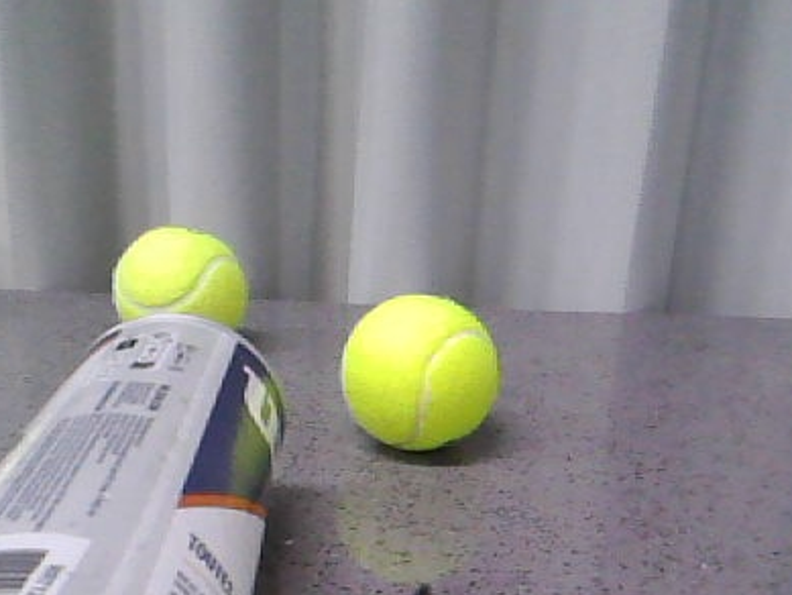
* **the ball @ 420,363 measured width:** 7 cm
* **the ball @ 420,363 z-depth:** 40 cm
